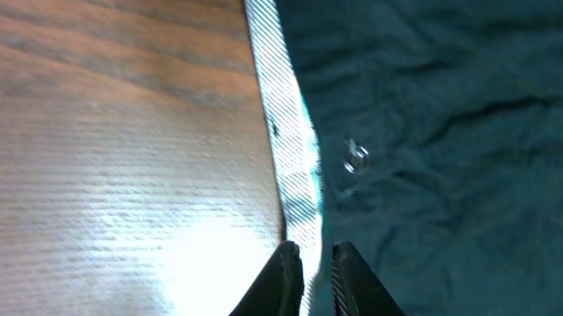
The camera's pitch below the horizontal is 68 degrees.
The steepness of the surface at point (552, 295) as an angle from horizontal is 2 degrees.
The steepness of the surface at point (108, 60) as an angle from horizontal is 0 degrees.
